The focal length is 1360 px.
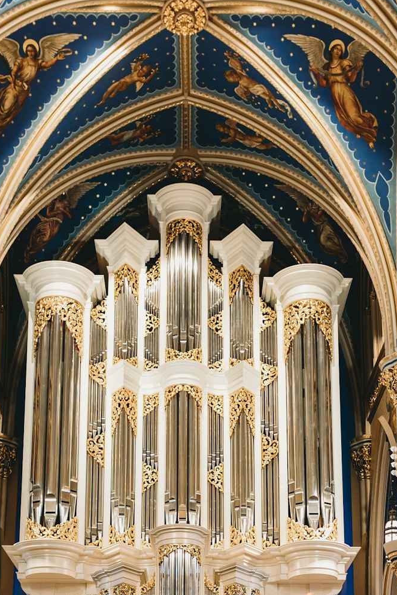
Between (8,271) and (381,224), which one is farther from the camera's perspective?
(8,271)

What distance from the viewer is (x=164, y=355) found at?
960 inches

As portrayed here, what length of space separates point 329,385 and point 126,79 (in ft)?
21.6

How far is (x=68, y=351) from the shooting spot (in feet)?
81.4

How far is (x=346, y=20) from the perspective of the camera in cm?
2015

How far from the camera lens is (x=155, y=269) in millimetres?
25652

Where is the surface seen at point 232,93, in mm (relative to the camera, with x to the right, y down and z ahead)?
(611, -3665, 24420)

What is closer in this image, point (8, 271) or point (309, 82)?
point (309, 82)

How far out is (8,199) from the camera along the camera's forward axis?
22782mm

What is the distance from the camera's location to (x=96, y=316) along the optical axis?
2541cm

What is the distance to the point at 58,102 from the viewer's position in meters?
22.7

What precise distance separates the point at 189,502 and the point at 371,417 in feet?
16.0

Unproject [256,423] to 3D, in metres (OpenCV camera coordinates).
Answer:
(1.02, 2.22, 23.95)

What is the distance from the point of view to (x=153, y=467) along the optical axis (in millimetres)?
23450

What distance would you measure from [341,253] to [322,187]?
253 cm

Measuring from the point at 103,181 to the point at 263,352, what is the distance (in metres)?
4.83

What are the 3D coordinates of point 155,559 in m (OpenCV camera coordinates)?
(-0.62, 3.79, 19.63)

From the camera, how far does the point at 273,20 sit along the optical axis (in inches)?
870

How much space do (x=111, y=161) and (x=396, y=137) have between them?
6099 millimetres

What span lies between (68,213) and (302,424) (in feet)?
21.5
